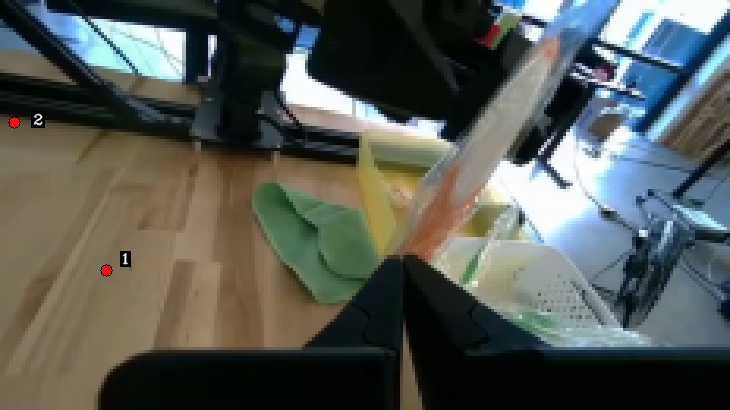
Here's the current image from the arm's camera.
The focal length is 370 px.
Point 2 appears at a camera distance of 44.6 centimetres.
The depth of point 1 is 33.5 centimetres.
